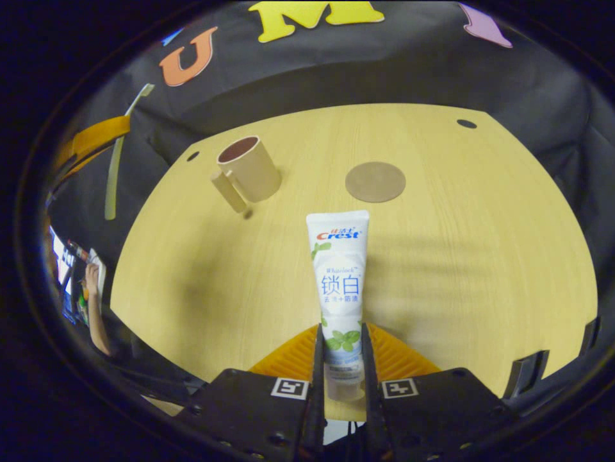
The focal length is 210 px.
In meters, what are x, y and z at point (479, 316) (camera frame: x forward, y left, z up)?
(0.137, -0.170, -0.100)

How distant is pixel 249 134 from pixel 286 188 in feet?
1.131

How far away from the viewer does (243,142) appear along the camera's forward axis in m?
0.289

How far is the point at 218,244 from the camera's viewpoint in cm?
29.8

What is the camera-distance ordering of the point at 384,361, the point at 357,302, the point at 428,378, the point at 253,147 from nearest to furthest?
the point at 428,378, the point at 384,361, the point at 357,302, the point at 253,147

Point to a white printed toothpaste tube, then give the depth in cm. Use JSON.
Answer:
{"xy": [339, 269], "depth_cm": 12.0}

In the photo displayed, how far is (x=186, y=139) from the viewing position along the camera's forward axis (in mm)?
653

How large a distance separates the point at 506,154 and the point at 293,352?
19.96 inches

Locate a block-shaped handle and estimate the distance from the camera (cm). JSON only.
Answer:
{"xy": [230, 192], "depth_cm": 26.2}

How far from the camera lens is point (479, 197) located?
21.2cm

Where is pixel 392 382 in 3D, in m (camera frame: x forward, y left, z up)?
(0.055, -0.030, -0.068)

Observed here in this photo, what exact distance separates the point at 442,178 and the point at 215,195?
15.97 inches

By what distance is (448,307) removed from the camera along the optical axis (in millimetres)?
156

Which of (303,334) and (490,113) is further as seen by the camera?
(490,113)

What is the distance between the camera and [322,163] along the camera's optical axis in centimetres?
33.4

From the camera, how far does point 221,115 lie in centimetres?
56.7

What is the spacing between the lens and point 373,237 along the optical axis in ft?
0.748

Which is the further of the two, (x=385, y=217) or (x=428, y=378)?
(x=385, y=217)

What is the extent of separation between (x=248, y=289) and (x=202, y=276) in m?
0.093
